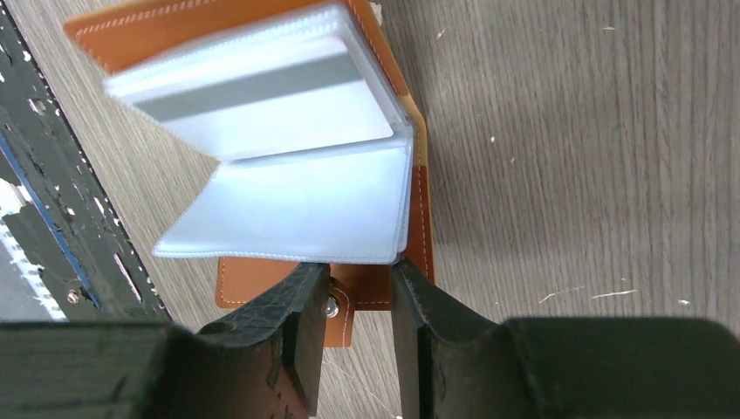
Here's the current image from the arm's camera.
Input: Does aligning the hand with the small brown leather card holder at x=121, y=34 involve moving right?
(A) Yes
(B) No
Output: B
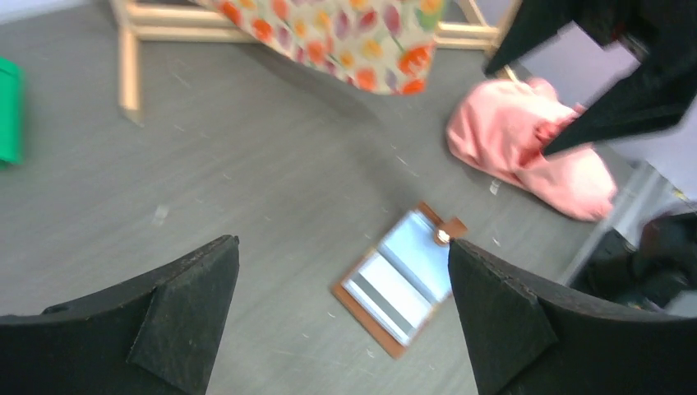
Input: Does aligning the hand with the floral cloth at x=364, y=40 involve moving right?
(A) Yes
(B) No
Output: A
